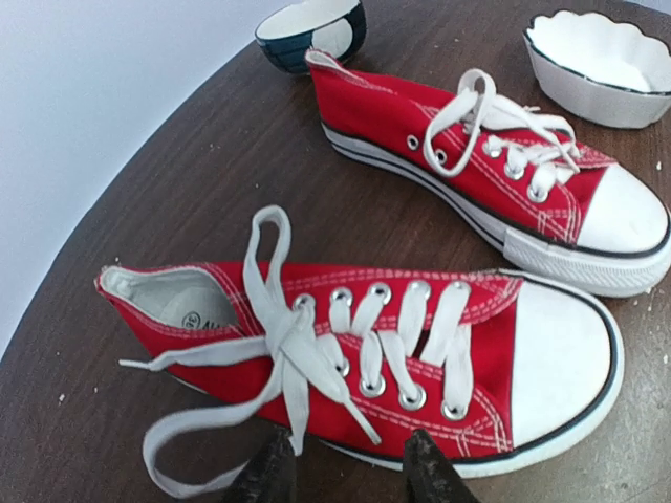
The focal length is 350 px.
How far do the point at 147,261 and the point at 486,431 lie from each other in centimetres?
27.5

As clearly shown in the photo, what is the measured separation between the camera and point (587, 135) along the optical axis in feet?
0.671

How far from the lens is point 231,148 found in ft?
1.010

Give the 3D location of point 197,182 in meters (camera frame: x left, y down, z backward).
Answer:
(0.134, -0.073, -0.297)

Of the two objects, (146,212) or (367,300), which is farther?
(146,212)

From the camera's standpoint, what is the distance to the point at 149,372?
0.211 meters

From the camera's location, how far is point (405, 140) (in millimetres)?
189

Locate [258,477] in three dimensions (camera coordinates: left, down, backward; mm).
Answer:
(19, 47, -66)

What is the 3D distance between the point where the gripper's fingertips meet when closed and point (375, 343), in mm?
47

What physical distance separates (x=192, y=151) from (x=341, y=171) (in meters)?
0.181

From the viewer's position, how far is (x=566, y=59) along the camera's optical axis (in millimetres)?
233

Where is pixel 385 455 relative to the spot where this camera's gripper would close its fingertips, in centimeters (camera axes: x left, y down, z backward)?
(-1.5, 2.2, -3.0)

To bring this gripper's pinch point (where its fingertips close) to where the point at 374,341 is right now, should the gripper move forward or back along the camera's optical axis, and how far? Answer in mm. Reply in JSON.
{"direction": "forward", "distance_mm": 41}

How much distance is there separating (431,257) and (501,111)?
0.090 meters

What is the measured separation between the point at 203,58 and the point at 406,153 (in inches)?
15.96

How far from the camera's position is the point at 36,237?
31.8 cm

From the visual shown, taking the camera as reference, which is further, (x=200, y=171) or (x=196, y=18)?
(x=196, y=18)

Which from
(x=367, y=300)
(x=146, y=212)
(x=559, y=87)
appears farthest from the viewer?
(x=146, y=212)

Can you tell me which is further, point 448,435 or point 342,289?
point 342,289

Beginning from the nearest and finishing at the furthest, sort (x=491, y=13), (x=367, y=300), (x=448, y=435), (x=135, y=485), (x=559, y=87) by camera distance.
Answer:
(x=448, y=435) → (x=367, y=300) → (x=135, y=485) → (x=559, y=87) → (x=491, y=13)

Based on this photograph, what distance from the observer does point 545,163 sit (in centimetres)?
15.1

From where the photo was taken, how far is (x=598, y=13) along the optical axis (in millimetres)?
285

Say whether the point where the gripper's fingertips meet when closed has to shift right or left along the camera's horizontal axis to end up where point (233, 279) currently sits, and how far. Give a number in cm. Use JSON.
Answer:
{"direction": "left", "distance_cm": 5.1}

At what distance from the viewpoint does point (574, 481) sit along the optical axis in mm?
116

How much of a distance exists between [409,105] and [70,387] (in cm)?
33.6

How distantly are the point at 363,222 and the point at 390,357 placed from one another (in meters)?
0.110

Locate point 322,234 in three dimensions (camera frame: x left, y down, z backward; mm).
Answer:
(14, -18, -225)
